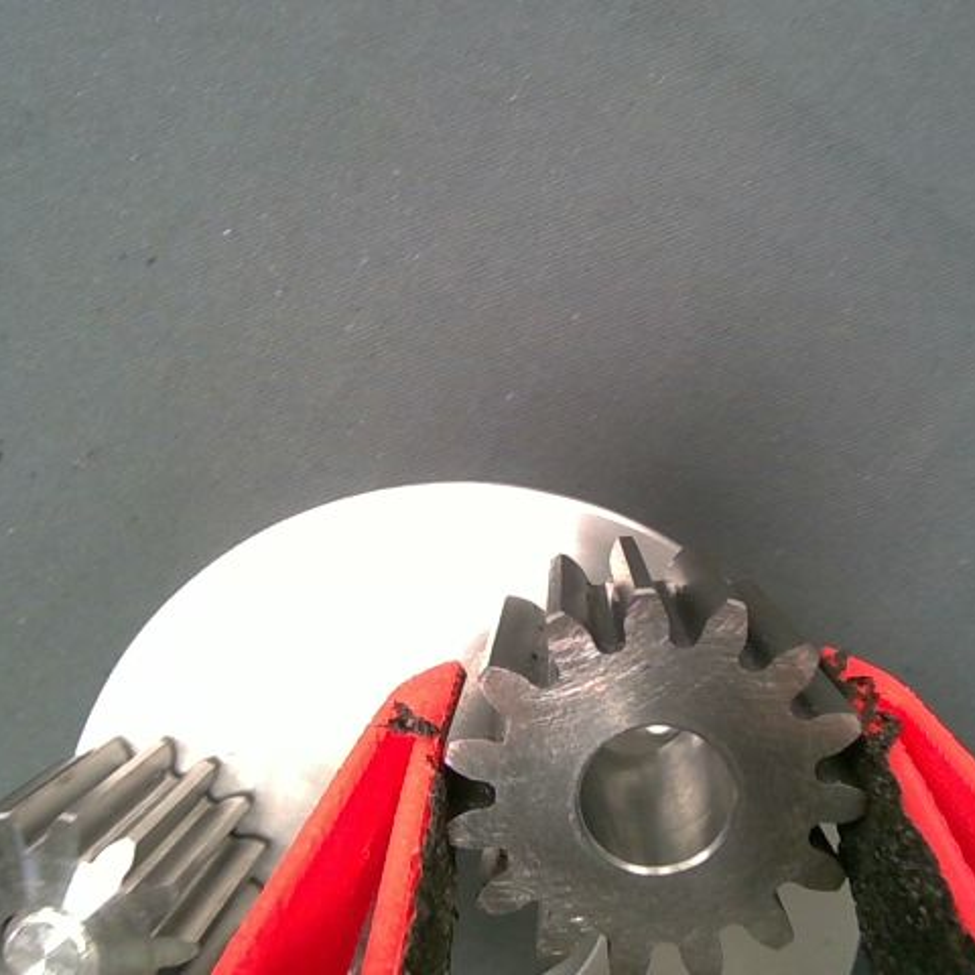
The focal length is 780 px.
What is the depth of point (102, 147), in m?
0.123
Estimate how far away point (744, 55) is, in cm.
12.5
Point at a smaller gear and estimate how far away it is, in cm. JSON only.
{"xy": [655, 787], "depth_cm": 8.2}
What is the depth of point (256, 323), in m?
0.126
